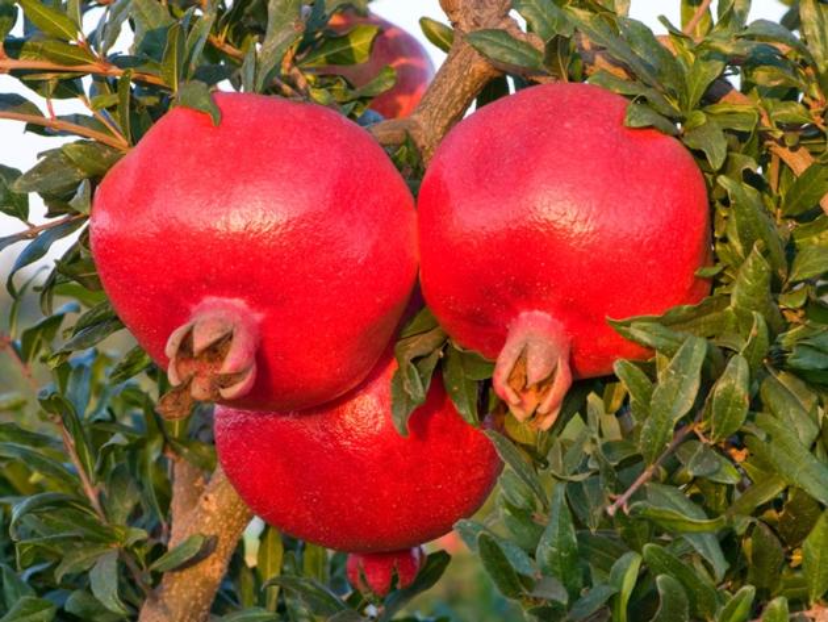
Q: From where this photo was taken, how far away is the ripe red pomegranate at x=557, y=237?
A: 0.632 metres
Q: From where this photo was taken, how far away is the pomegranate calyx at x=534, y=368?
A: 0.643 metres
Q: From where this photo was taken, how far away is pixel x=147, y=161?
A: 0.653 metres
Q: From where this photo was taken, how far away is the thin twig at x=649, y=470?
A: 0.641 metres
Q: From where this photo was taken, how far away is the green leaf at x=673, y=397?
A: 0.628 metres
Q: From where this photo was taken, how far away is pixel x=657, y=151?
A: 0.650 metres
